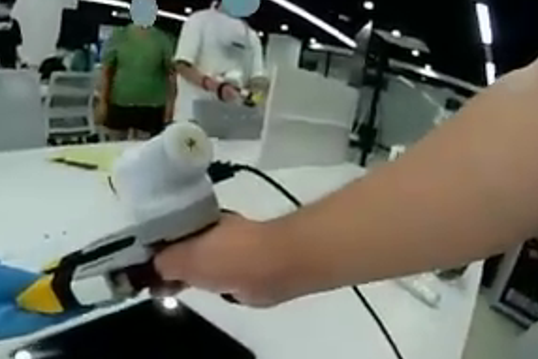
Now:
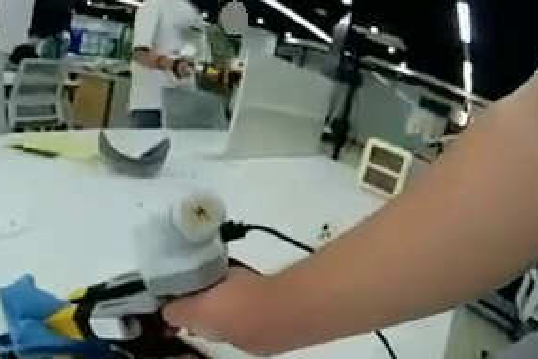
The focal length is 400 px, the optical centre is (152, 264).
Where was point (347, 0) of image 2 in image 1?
[368, 5]
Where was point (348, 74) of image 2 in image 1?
[373, 78]
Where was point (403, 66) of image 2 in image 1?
[427, 69]
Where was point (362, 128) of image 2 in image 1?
[388, 133]
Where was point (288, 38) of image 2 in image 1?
[313, 44]
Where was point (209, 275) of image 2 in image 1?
moved
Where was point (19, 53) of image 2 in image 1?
[48, 66]
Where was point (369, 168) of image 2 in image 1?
hidden
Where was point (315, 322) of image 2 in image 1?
moved
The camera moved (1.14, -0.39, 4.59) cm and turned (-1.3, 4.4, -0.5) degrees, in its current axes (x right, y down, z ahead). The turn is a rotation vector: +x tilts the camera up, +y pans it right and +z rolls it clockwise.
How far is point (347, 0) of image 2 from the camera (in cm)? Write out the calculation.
Same point in image 1: (368, 5)
Lens distortion: too large to triangulate
Estimated depth ~ 405.8 cm
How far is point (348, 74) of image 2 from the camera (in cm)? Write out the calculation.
Same point in image 1: (373, 78)
Lens distortion: too large to triangulate
Estimated depth ~ 188.4 cm
